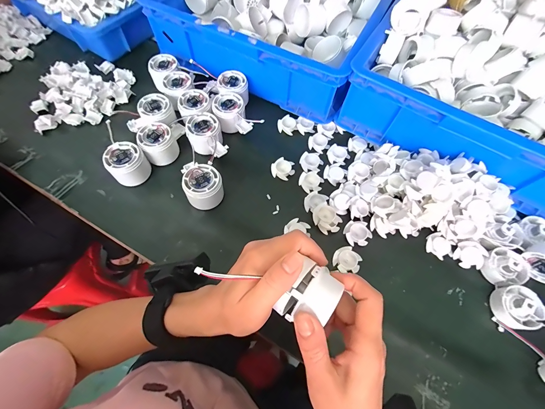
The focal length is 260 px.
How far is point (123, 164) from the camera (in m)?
0.40
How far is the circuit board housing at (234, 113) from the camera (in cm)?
48.2
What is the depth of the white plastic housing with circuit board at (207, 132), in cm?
45.4
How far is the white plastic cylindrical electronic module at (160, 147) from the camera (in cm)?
45.0
